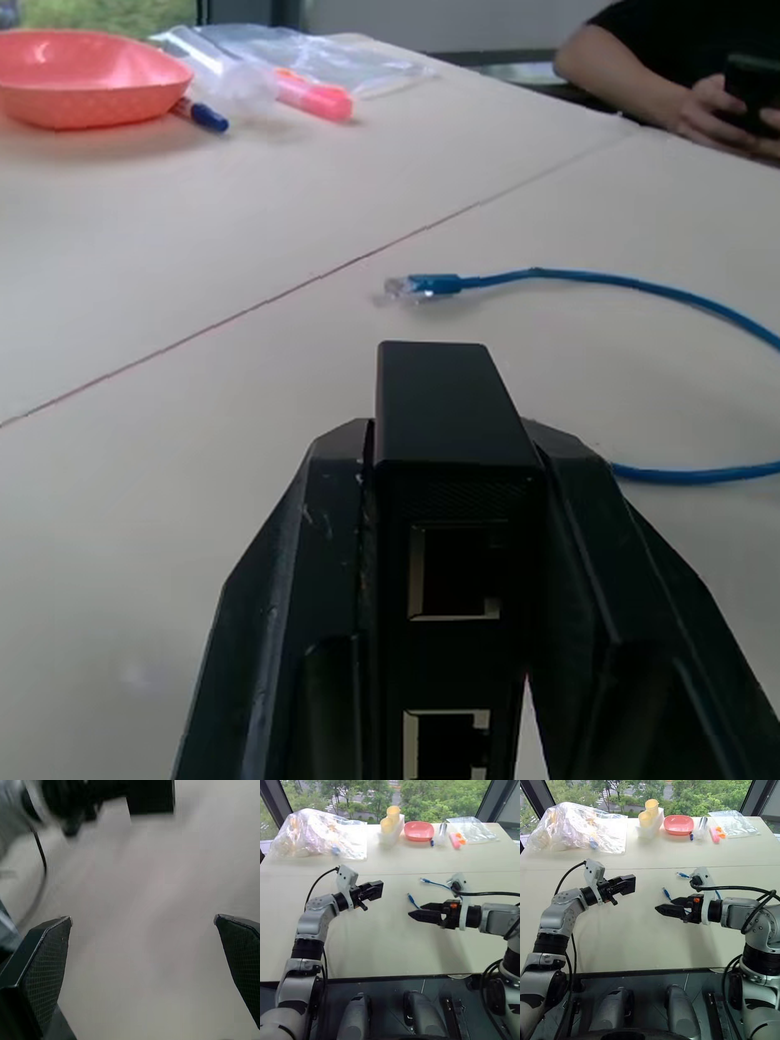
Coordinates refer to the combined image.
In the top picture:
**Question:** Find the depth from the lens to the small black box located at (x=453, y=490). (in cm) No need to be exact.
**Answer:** 7 cm

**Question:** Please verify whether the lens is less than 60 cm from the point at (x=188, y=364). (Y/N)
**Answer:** Y

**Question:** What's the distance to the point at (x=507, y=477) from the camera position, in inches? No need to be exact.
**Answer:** 3 in

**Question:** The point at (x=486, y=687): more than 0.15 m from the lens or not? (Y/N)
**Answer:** N

